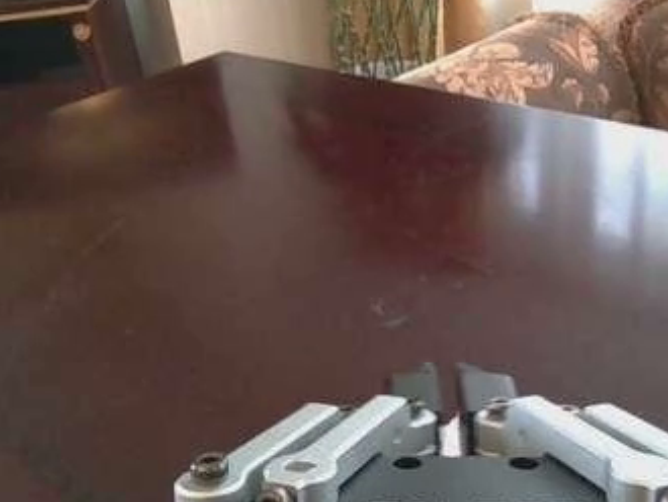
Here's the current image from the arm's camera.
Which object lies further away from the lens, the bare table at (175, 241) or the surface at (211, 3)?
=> The surface at (211, 3)
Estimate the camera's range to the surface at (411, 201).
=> Approx. 1.4 feet
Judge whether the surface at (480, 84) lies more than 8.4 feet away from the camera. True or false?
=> False
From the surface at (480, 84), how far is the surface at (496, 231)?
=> Approx. 3.0 feet
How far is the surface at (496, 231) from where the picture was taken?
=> Approx. 1.3 feet
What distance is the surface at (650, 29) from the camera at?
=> Approx. 4.6 feet
